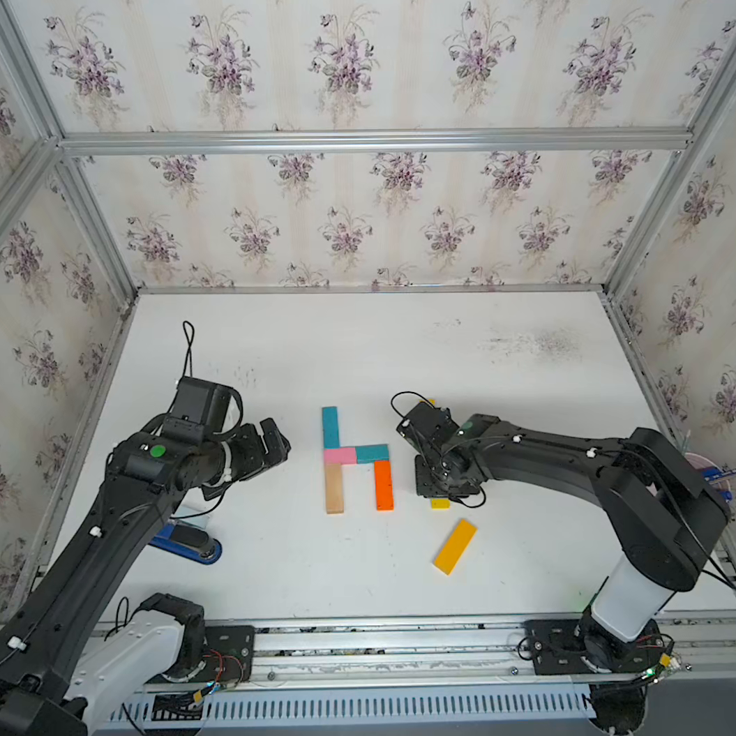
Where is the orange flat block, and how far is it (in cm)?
(384, 501), 89.1 cm
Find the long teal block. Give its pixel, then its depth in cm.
(331, 439), 96.9 cm
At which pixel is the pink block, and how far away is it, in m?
(342, 455), 0.942 m
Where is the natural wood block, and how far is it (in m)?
(333, 478), 0.916 m
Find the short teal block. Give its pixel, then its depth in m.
(366, 454), 0.942 m
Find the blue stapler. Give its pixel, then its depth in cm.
(192, 544), 80.4 cm
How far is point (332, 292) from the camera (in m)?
1.258
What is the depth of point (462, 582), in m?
0.823
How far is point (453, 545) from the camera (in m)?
0.855
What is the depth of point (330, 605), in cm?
79.4
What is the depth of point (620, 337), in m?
1.165
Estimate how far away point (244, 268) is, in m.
1.220
